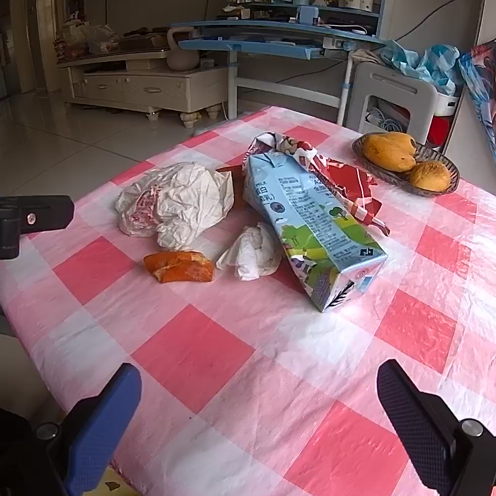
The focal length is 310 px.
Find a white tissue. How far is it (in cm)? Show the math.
Location: (254, 255)
Edge pixels: (235, 241), (273, 272)
Size in pixels = √((273 - 235)² + (272 - 241)²) = 49 px
Actual size ≈ 3.5 cm
Depth = focal length × actual size / size in pixels = 310 × 3.5 / 49 = 22.1 cm
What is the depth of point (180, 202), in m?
0.222
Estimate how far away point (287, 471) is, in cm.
13.8
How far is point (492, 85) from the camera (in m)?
0.666
